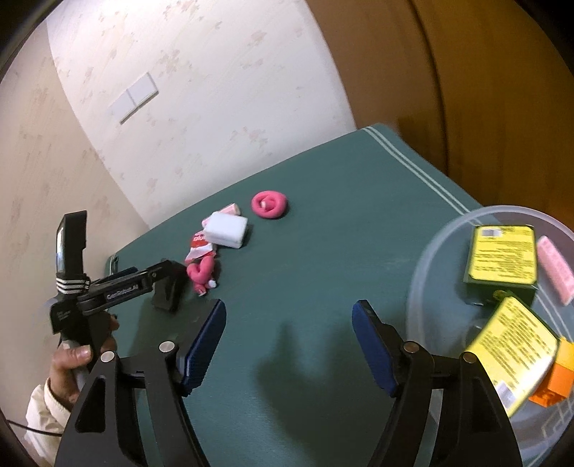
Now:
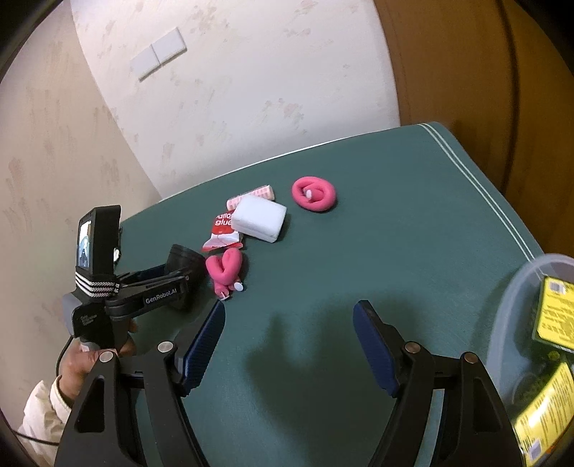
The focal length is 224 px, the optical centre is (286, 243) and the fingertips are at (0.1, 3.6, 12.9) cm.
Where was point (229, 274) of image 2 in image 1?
[203, 274]
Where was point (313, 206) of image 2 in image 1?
[268, 214]
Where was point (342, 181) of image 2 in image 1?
[295, 191]
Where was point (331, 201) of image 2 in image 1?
[282, 207]
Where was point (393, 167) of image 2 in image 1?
[336, 171]
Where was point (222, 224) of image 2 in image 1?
[199, 240]
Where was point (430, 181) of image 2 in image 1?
[369, 175]
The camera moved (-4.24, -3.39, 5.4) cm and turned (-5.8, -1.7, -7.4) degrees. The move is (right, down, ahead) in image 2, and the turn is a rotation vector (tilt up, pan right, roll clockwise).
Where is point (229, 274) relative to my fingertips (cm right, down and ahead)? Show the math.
In image 1: (203, 274)
Lens distortion: small
Without the rotation = (203, 274) rotated by (5.8, 1.7, 7.4) degrees = (209, 241)
Shift in y = 241 − 274 = -33 px
Pixels from centre = 241 − 243 = -2 px
Depth = (focal length × move down − pixels from centre × move ahead) / shift = (224 × (-3.39) − (-2) × 5.4) / (-33) = (-759.36 − (-10.8)) / (-33) = -748.56 / (-33) = 22.7 cm
Right of the camera ≈ -6.0 cm
Down from the camera ≈ 3.2 cm
Offset = (right, down, depth) − fingertips = (-6.0, 3.2, 22.7) − (0.1, 3.6, 12.9) = (-6.1, -0.4, 9.8) cm
Would closing now pinch that exact spot? no
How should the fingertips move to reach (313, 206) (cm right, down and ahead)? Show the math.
In image 1: (268, 214)
Lens distortion: small
Without the rotation = (268, 214) rotated by (5.8, 1.7, 7.4) degrees = (280, 189)
Shift in x = 280 − 313 = -33 px
Pixels from centre = 280 − 286 = -6 px
Depth = (focal length × move right − pixels from centre × move ahead) / shift = (224 × (-4.24) − (-6) × 5.4) / (-33) = (-949.76 − (-32.4)) / (-33) = -917.36 / (-33) = 27.8 cm
Right of the camera = (x − centre x) × depth / focal length = (313 − 286) × 27.8 / 224 = 3.4 cm
Down from the camera = (y − centre y) × depth / focal length = (206 − 243) × 27.8 / 224 = -4.6 cm
Offset = (right, down, depth) − fingertips = (3.4, -4.6, 27.8) − (0.1, 3.6, 12.9) = (3.3, -8.2, 14.9) cm
Would closing now pinch that exact spot? no
